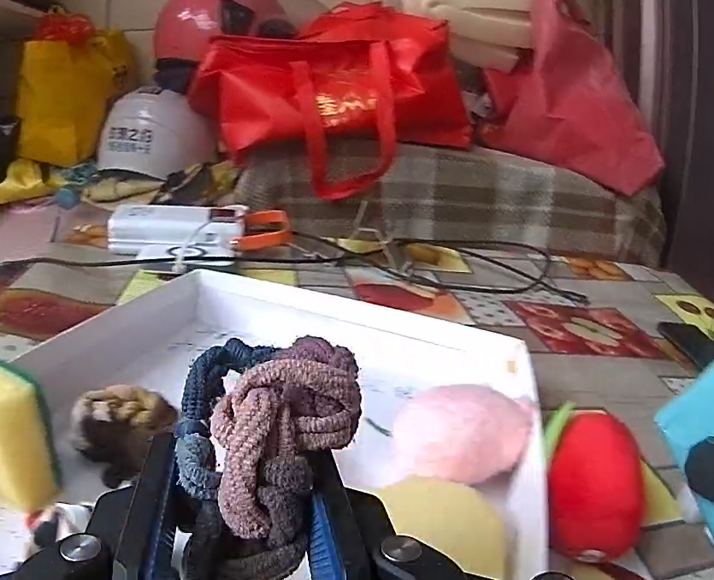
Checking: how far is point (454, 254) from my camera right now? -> Roughly 66.8 centimeters from the viewpoint.
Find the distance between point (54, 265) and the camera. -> About 44.9 centimeters.
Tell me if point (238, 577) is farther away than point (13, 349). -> No
